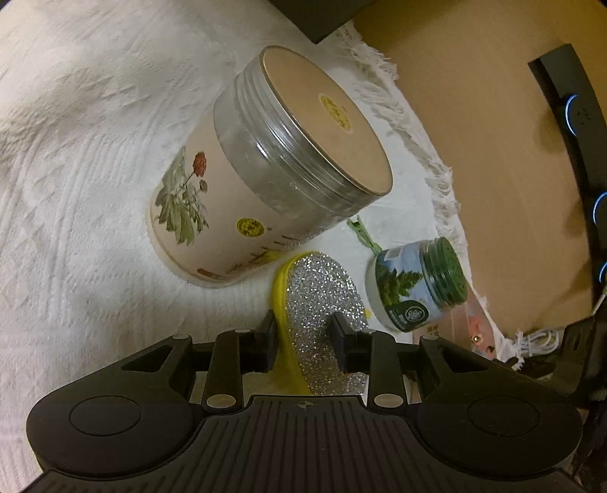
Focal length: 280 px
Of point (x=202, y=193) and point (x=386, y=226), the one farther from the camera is point (x=386, y=226).
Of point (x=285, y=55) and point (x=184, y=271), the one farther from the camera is point (x=184, y=271).
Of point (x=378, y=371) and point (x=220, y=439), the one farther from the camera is point (x=378, y=371).
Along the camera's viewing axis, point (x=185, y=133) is 17 cm out.
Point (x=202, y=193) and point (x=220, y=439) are 8 cm apart.
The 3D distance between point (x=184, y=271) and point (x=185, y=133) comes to 10 cm.
